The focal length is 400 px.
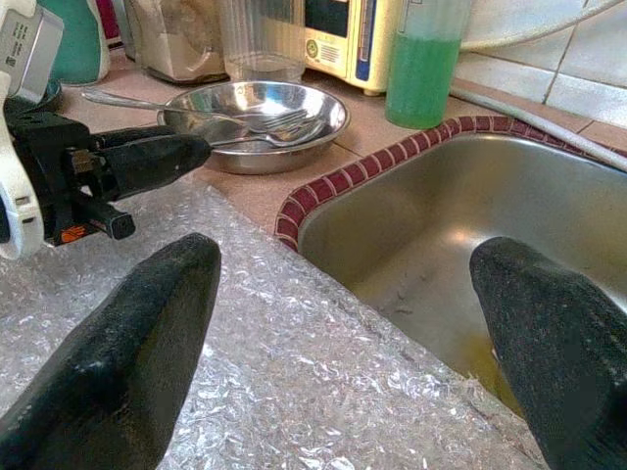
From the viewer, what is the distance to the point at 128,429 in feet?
0.197

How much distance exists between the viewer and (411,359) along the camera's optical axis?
0.157 metres

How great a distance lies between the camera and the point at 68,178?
18.8cm

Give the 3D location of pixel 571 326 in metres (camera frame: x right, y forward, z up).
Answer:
(0.043, 0.066, -0.016)

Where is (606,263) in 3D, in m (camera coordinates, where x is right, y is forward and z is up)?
(0.296, 0.394, -0.034)

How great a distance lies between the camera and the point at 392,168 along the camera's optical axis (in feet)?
1.176

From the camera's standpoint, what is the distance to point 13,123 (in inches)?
6.76

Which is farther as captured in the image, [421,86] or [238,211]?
[421,86]

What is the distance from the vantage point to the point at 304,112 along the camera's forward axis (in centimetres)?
38.0

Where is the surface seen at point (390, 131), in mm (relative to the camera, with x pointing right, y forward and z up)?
(76, 391, 98)

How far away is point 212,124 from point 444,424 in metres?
0.320

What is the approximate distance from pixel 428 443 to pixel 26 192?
0.609ft

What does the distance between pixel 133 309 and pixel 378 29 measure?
38.8 centimetres

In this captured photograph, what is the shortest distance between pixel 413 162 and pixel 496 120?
123 mm

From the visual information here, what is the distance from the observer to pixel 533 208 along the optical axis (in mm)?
423

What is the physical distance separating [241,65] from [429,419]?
16.35 inches

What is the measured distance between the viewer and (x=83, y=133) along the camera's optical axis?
0.195 metres

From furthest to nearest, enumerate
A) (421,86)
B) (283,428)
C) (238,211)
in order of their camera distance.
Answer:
(421,86), (238,211), (283,428)

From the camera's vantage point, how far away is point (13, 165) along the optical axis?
162 mm

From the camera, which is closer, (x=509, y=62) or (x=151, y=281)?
(x=151, y=281)

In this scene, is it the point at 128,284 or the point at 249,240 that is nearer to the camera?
the point at 128,284

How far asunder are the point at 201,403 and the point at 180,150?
152 millimetres

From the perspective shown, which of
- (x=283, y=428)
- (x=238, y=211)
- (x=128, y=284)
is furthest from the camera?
(x=238, y=211)
